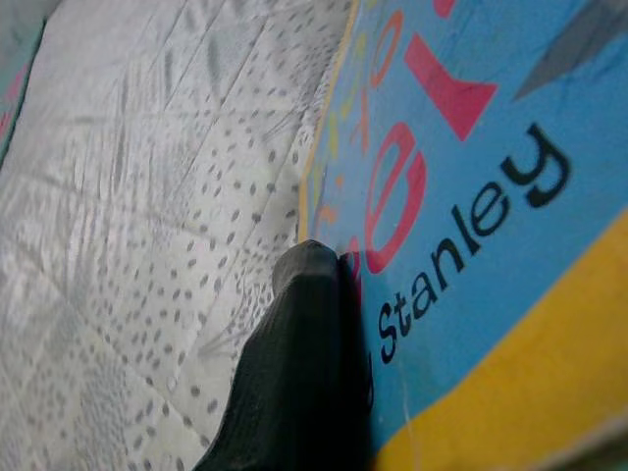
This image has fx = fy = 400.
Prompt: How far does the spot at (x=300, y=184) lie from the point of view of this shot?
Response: Its depth is about 0.237 m.

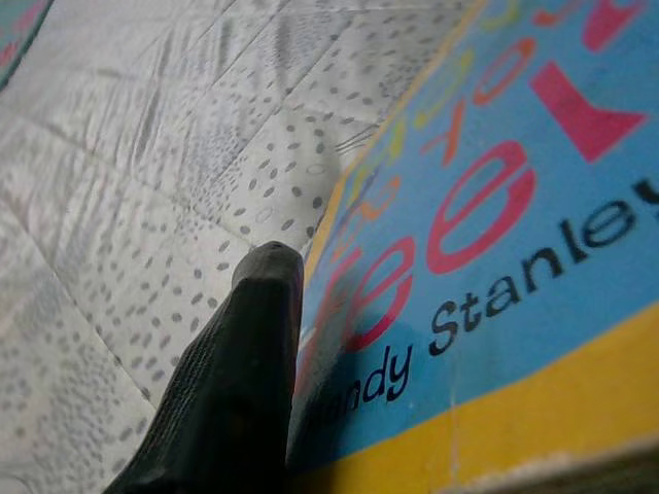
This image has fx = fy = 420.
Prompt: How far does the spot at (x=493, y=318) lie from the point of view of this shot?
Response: Its depth is about 0.062 m.

